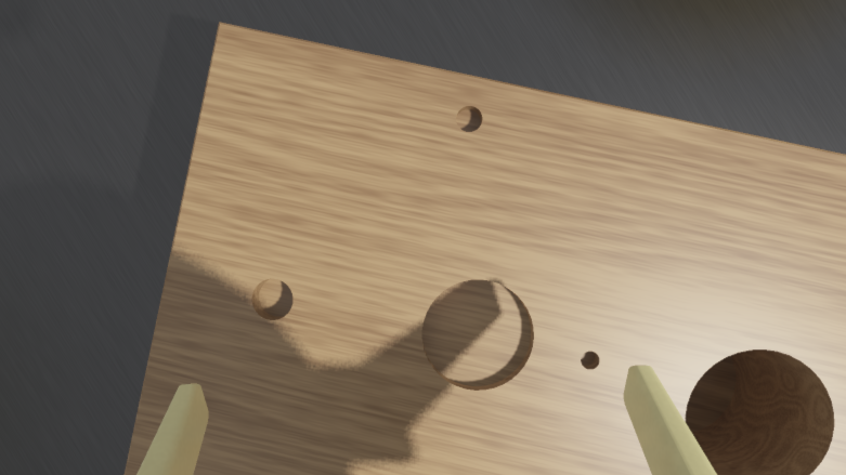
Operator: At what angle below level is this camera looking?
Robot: 90 degrees
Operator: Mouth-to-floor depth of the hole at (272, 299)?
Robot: 0.7 centimetres
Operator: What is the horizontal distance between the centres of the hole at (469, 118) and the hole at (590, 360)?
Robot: 6.2 centimetres
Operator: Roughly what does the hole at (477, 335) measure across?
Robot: 2.6 centimetres
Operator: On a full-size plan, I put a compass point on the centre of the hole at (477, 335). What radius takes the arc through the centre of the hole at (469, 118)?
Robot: 5.0 centimetres
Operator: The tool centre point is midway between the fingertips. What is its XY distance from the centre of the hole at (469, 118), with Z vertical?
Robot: 5.6 centimetres
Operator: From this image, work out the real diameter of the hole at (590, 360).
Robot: 0.4 centimetres
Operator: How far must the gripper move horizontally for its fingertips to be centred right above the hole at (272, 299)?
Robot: 3.6 centimetres
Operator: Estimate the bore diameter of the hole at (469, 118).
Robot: 0.6 centimetres
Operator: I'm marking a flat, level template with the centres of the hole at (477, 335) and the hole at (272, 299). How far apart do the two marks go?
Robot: 4.9 centimetres
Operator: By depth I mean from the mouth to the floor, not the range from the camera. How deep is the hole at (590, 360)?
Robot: 0.5 centimetres
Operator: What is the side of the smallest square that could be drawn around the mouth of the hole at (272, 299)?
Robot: 1.0 centimetres
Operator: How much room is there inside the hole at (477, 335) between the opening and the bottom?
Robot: 0.4 centimetres
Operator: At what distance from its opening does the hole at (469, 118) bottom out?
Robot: 0.5 centimetres
